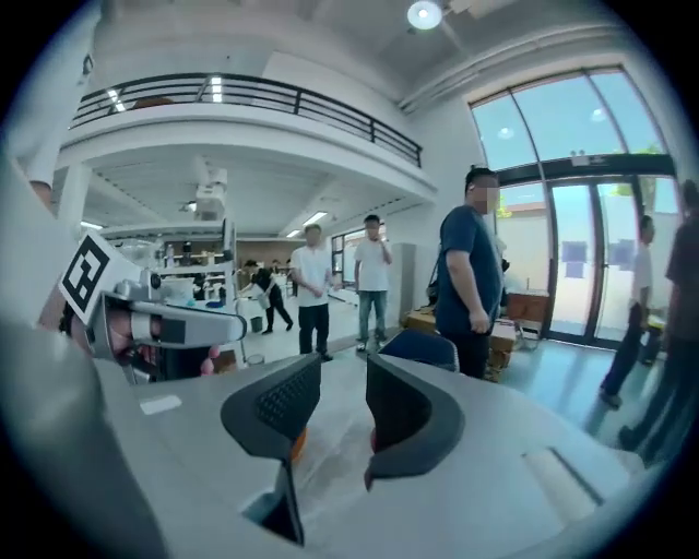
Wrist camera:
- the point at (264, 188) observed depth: 9 ft
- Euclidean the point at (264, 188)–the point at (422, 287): 12 ft
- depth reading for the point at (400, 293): 10 ft
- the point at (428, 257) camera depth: 10 ft
